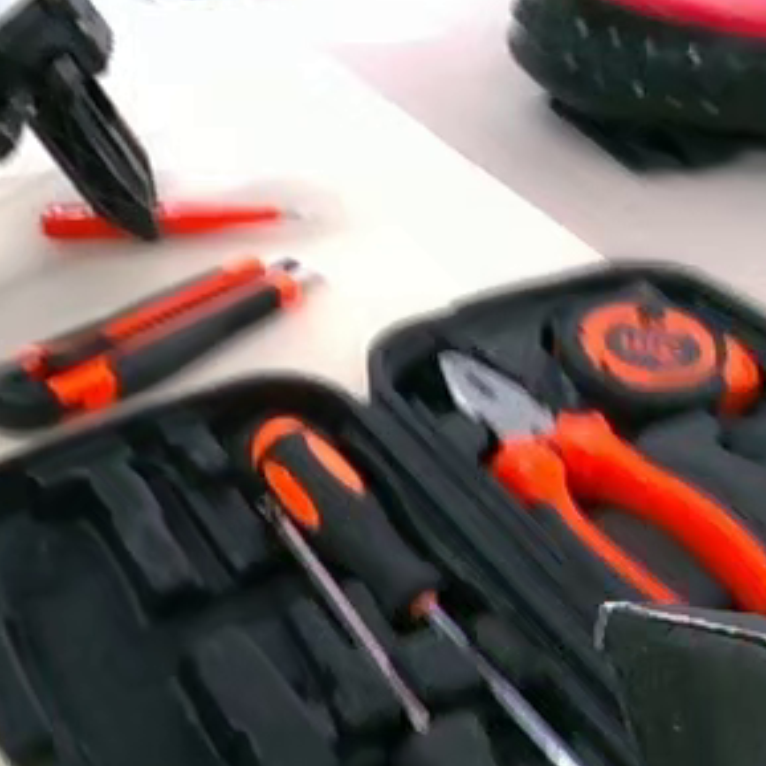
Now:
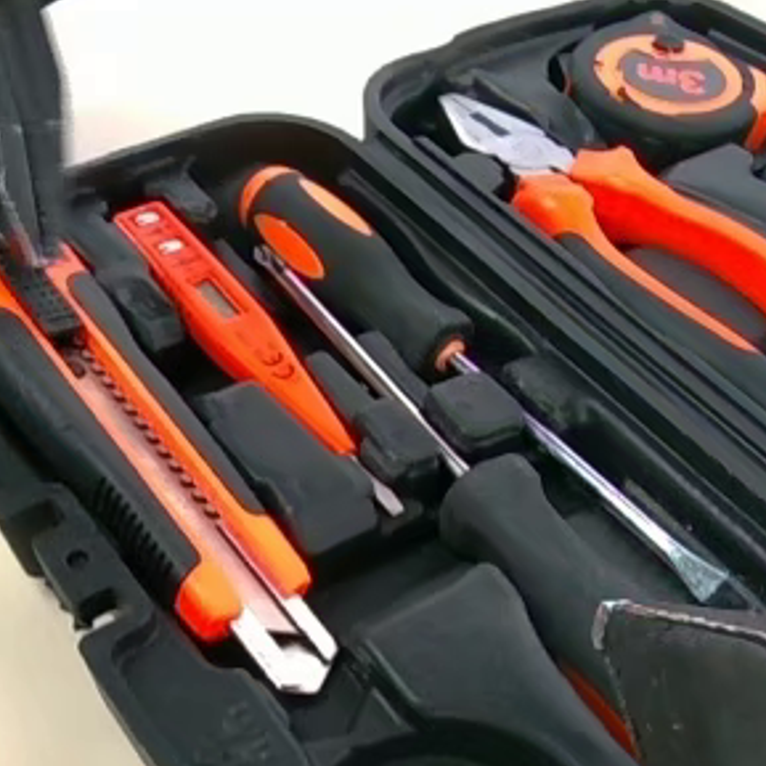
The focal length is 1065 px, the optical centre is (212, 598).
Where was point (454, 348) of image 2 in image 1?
[427, 600]
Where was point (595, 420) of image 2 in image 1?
[546, 679]
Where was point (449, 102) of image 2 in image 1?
[447, 361]
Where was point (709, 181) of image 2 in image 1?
[676, 448]
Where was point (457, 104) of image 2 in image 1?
[454, 363]
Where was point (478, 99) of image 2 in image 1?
[474, 359]
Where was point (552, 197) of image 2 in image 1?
[529, 463]
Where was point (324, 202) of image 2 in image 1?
[324, 456]
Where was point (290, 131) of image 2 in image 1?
[301, 388]
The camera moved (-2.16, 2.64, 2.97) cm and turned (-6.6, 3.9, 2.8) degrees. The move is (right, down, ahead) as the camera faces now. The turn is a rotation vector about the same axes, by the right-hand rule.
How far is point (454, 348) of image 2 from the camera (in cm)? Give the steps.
Match in image 1: (427, 600)
Lens distortion: small
Corrected for the turn = (427, 600) rotated by (6.6, -3.9, -2.8) degrees = (350, 469)
Parallax in y = 469 − 348 = 121 px
Pixels from centre = 469 − 598 = -129 px
Depth = (focal length × move down − pixels from centre × move ahead) ÷ parallax = (1065 × 2.64 − (-129) × 2.97) ÷ 121 = (2811.6 − (-383.13)) ÷ 121 = 3194.73 ÷ 121 = 26.4 cm
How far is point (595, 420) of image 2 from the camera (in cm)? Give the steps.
Match in image 1: (546, 679)
Lens distortion: small
Corrected for the turn = (546, 679) rotated by (6.6, -3.9, -2.8) degrees = (468, 541)
Parallax in x = 468 − 595 = -127 px
Pixels from centre = 468 − 212 = 256 px
Depth = (focal length × move right − pixels from centre × move ahead) ÷ parallax = (1065 × (-2.16) − 256 × 2.97) ÷ (-127) = (-2300.4 − 760.32) ÷ (-127) = -3060.72 ÷ (-127) = 24.1 cm
